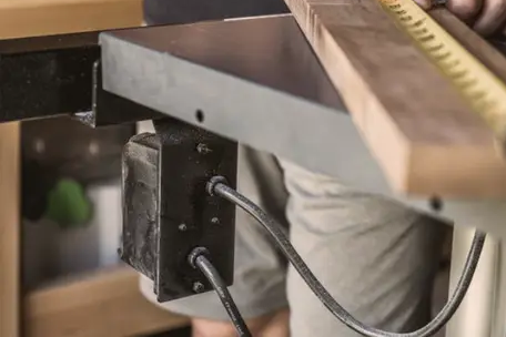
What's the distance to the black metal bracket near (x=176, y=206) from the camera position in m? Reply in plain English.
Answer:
From where the picture was taken, the black metal bracket near (x=176, y=206) is about 1.33 m away.
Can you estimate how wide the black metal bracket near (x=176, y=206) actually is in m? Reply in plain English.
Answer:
The width of the black metal bracket near (x=176, y=206) is 0.09 m.
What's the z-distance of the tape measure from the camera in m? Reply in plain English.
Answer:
The range from the camera to the tape measure is 1.22 m.
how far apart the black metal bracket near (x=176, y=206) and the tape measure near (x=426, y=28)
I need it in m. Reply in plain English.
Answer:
The distance separating the black metal bracket near (x=176, y=206) and the tape measure near (x=426, y=28) is roughly 0.27 m.
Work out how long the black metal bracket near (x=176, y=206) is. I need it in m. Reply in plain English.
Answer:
End to end, the black metal bracket near (x=176, y=206) spans about 0.15 m.
